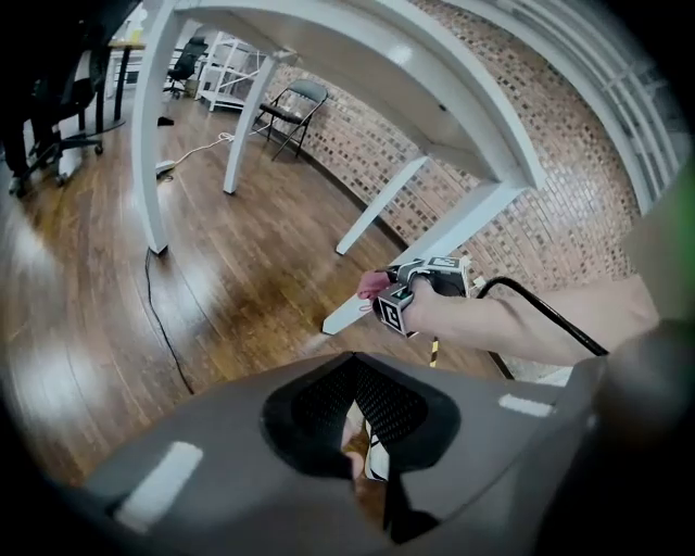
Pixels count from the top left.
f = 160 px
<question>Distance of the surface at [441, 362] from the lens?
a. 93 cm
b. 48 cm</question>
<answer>a. 93 cm</answer>
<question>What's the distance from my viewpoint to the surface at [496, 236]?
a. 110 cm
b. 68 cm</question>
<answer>a. 110 cm</answer>
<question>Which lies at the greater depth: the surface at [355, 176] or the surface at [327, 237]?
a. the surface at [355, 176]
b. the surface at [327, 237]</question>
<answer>a. the surface at [355, 176]</answer>
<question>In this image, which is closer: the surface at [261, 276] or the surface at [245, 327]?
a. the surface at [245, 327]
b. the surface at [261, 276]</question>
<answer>a. the surface at [245, 327]</answer>
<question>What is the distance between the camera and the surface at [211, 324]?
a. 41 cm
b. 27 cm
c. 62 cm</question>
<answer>a. 41 cm</answer>
